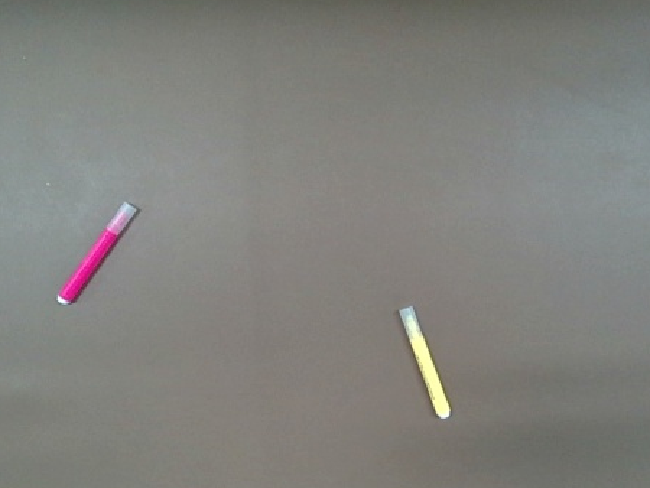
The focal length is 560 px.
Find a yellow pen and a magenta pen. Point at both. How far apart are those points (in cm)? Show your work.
Yellow pen: at (410, 322), depth ≈ 62.3 cm
Magenta pen: at (70, 290), depth ≈ 61.9 cm
Difference in the image plane ≈ 38.1 cm
Depth difference = 62.3 - 61.9 = 0.4 cm
Distance = √(difference in the image plane² + depth difference²) = √(38.1² + 0.4²) = 38.1 cm
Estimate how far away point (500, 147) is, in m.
0.599
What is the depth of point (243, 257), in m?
0.616
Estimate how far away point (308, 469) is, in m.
0.647
